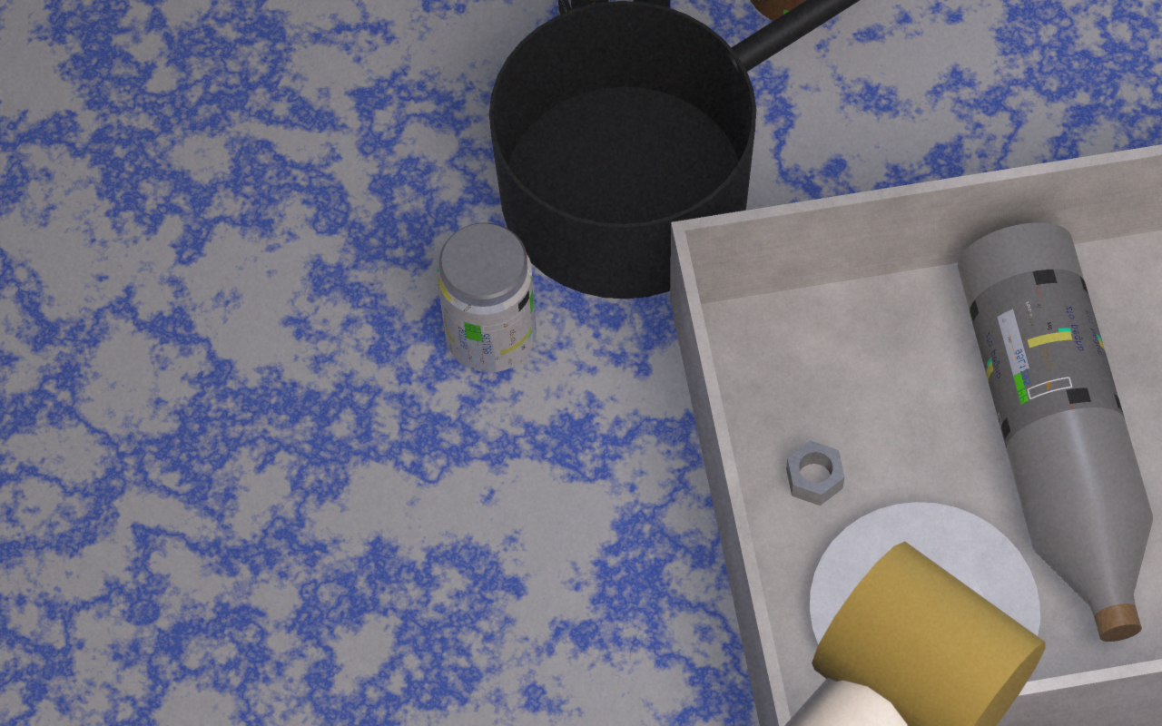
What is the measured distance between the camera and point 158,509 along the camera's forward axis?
6.686 ft

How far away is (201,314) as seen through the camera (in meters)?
2.112

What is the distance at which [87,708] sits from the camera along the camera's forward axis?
1968mm

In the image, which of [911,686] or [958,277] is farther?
[958,277]

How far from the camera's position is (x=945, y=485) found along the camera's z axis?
2.029 meters

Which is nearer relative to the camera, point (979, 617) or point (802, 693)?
point (979, 617)

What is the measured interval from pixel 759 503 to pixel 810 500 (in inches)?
1.47

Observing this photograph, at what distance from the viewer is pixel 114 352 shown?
209.9 cm

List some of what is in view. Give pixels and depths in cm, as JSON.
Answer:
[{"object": "jar", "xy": [487, 297], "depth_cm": 198.0}, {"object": "pot", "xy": [627, 136], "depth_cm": 217.3}]

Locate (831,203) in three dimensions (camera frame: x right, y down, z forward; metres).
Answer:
(0.183, -0.116, 2.006)

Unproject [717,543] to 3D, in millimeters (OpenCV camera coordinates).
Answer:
(100, 132, 2016)

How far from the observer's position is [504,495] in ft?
6.683

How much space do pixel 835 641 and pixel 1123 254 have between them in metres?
0.926

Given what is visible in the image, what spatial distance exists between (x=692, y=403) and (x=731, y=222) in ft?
0.489

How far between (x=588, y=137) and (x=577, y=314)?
0.157 metres

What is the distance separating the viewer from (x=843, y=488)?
2030 millimetres

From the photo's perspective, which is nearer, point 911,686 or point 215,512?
point 911,686

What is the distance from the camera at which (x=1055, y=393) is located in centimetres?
196.5
